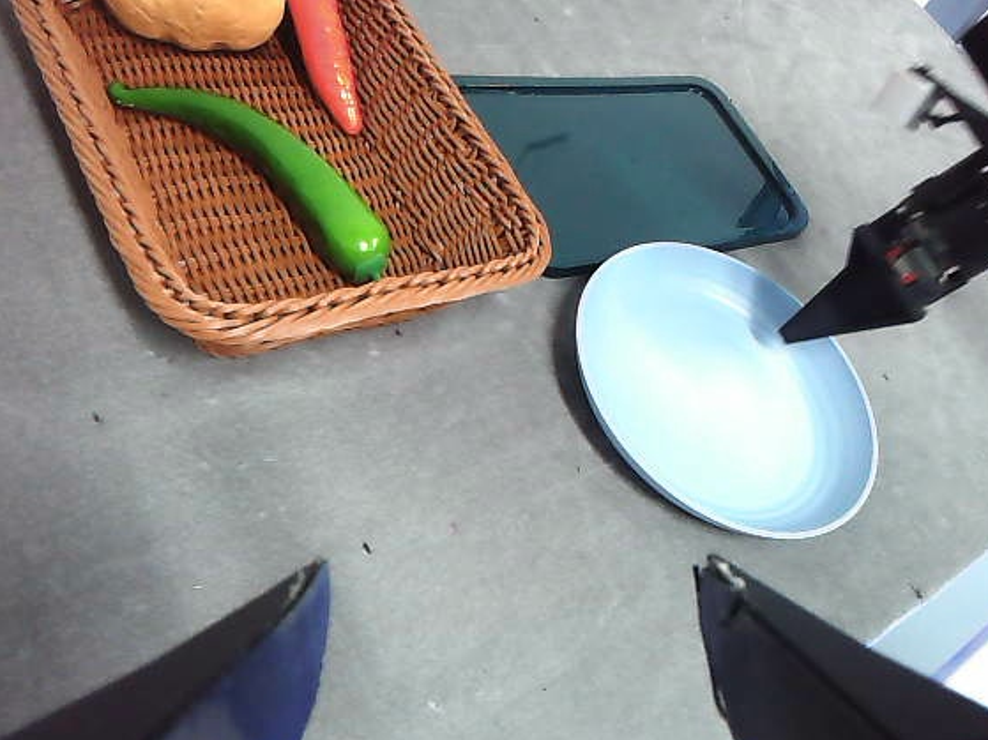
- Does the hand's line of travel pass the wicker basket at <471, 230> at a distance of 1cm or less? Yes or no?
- no
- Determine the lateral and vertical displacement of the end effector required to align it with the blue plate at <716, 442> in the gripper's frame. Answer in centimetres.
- right: 11.4cm, down: 10.1cm
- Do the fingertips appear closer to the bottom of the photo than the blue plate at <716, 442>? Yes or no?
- yes
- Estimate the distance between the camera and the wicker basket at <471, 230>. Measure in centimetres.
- 41.9cm
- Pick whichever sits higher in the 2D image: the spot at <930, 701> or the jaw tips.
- the jaw tips
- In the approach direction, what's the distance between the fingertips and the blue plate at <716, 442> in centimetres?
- 32.4cm
